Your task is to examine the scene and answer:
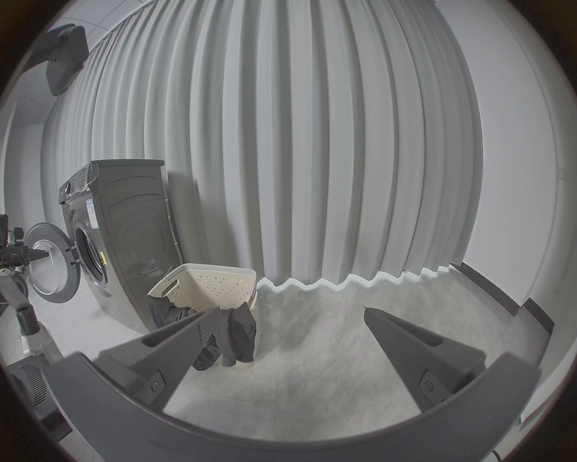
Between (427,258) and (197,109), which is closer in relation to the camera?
(197,109)

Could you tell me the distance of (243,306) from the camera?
1.333 ft

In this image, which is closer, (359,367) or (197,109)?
(359,367)

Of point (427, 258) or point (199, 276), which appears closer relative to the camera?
point (199, 276)

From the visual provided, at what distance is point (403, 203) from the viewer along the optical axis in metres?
0.836

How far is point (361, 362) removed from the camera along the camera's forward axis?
1.634 ft

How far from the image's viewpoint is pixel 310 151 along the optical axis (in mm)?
734

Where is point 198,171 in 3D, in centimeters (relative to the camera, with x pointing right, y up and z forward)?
(-50.4, 32.7, 76.0)

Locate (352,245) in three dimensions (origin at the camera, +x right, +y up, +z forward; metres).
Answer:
(0.398, -0.093, 0.928)

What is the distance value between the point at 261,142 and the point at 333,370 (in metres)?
1.116

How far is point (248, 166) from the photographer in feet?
2.572

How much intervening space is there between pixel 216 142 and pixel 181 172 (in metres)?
0.282

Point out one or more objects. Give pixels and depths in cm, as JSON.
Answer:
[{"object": "clothes", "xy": [231, 334], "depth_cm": 34.6}]

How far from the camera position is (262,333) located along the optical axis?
26.47 inches

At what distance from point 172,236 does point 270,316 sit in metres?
0.702

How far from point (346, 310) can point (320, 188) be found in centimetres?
70.2

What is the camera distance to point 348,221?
0.840 metres

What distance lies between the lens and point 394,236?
3.026ft
